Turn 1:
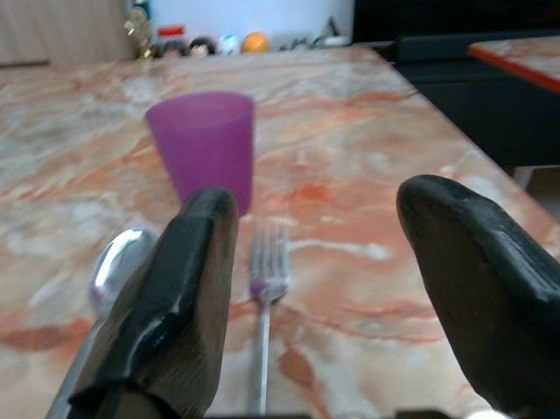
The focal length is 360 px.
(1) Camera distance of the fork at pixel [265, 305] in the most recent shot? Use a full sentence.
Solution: The distance between the lens and the fork at pixel [265, 305] in the most recent shot is 0.196 meters.
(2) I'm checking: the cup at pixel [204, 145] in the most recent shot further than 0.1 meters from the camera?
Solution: yes
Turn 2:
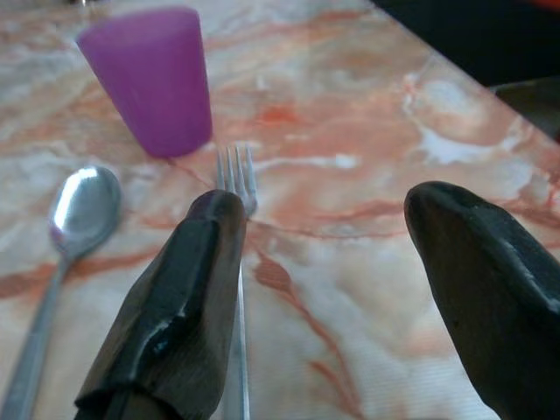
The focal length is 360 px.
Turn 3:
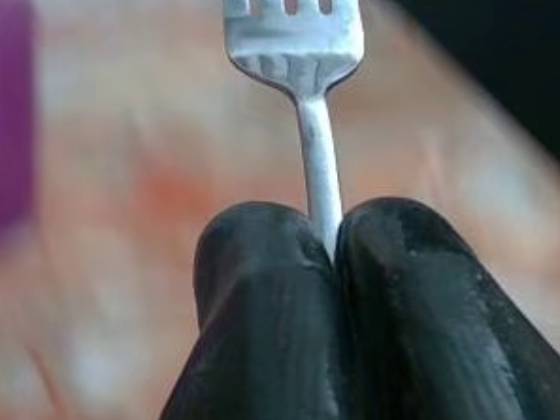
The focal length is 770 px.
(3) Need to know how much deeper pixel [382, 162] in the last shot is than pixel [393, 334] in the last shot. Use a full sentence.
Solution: The additional distance from the camera to pixel [382, 162] in the last shot, beyond pixel [393, 334] in the last shot, is 0.261 meters.
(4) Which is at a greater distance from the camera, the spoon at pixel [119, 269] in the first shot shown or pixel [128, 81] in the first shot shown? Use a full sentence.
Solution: Of the spoon at pixel [119, 269] in the first shot shown and pixel [128, 81] in the first shot shown, the one with the larger depth is pixel [128, 81] in the first shot shown.
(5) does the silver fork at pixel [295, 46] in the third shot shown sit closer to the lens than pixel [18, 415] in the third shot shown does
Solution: yes
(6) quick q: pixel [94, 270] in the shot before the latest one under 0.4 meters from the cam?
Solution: yes
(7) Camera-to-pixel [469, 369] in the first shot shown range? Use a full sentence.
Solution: Looking through the camera, pixel [469, 369] in the first shot shown is about 0.073 meters away.
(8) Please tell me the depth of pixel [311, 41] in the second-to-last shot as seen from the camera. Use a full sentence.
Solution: The picture puts pixel [311, 41] in the second-to-last shot at a depth of 0.393 meters.
